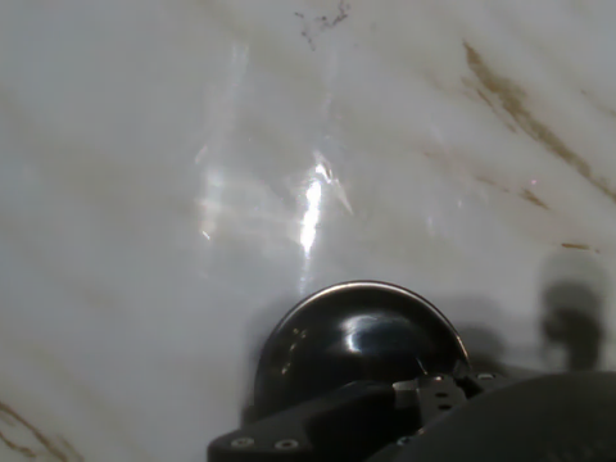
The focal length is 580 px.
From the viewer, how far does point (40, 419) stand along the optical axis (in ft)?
0.71

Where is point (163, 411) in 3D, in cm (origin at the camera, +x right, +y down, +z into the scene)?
(-5.3, 6.6, 21.7)

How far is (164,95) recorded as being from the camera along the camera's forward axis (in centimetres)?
22.6

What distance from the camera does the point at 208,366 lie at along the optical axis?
0.718ft

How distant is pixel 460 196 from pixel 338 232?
5.0 centimetres

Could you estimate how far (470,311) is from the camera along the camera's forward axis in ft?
0.73

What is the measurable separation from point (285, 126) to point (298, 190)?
2.6cm

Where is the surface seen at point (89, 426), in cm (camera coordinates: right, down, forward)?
(-7.9, 7.1, 21.6)

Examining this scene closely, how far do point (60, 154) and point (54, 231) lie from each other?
0.095ft

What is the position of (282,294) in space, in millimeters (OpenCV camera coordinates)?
(-10, 24, 222)

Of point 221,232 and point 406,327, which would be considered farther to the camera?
point 221,232

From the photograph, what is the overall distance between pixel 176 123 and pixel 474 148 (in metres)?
0.12

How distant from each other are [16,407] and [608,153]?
0.24 metres

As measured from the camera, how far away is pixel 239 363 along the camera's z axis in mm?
219

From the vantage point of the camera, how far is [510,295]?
0.22 m

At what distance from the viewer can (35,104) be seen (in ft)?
0.74

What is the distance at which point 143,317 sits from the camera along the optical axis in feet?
0.72

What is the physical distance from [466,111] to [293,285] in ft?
0.32

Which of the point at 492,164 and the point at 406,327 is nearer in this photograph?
the point at 406,327

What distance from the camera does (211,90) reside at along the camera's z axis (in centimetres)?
22.7
